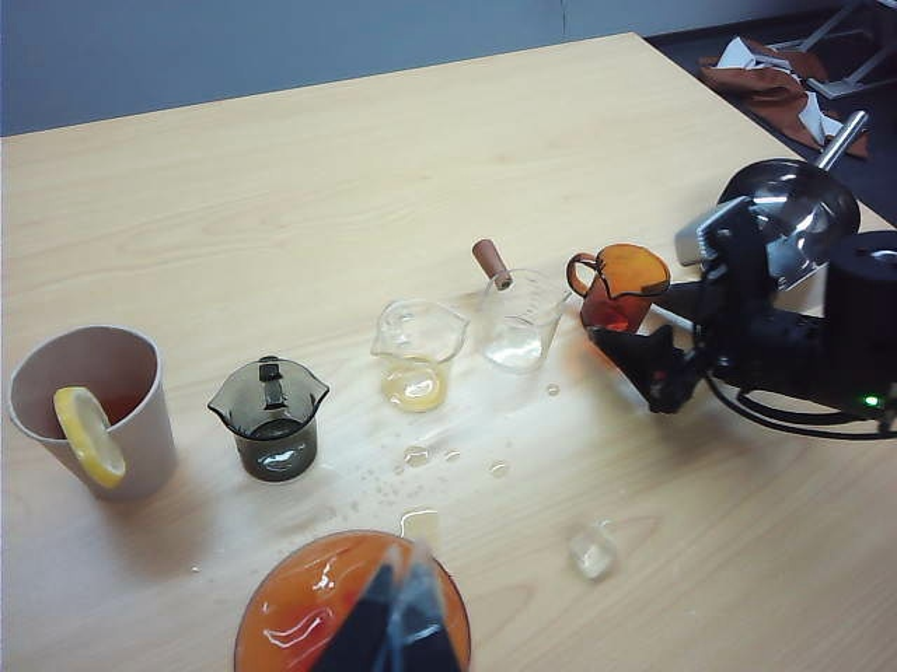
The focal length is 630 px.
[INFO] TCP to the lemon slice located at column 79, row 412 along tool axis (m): 0.18
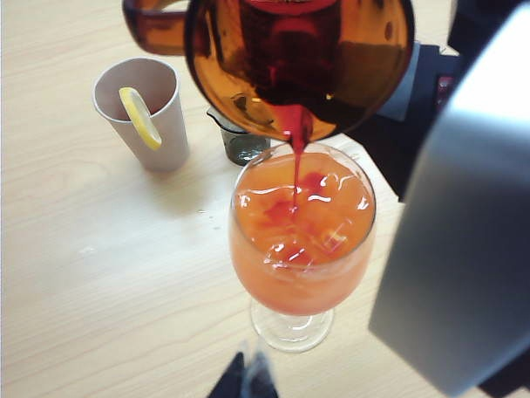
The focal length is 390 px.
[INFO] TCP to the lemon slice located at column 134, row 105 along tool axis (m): 0.24
